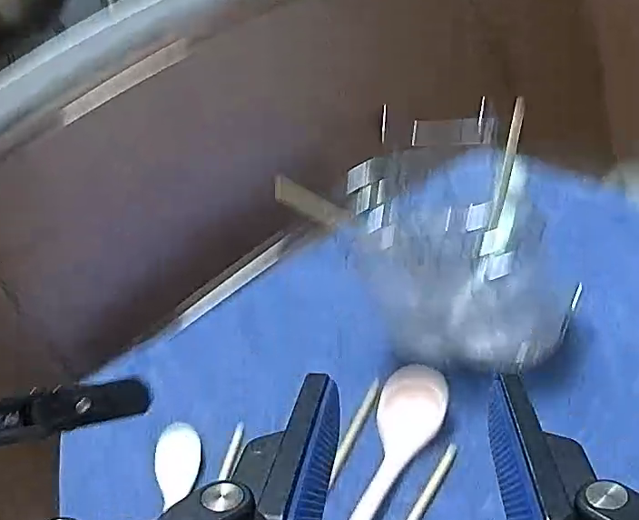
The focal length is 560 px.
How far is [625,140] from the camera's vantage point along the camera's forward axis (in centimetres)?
112.9

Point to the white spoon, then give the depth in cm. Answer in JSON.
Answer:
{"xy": [178, 463], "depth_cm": 42.5}

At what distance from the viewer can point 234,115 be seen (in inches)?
27.90

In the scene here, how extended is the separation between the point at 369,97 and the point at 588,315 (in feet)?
1.721

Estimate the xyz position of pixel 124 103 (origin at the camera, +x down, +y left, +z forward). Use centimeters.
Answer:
(-18.5, 24.1, 63.2)

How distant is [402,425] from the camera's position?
1.192ft

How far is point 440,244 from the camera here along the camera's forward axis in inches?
13.46

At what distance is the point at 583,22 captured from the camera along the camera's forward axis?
1.013m

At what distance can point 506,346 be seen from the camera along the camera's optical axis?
1.174 ft

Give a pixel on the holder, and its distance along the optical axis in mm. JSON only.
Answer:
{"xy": [468, 272], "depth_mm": 339}

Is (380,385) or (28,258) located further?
(28,258)

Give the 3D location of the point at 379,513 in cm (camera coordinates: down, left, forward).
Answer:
(16.2, -3.4, 33.0)

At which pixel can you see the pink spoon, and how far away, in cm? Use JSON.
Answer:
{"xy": [396, 454], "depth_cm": 35.2}

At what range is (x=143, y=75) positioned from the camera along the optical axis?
633mm

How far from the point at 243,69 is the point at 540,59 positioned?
0.608m

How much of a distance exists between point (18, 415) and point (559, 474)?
194 millimetres

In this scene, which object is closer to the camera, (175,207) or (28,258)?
(28,258)

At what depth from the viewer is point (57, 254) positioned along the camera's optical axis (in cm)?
63.3

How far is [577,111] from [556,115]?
7.8 centimetres

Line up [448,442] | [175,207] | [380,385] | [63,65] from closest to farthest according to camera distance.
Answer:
[448,442], [380,385], [63,65], [175,207]
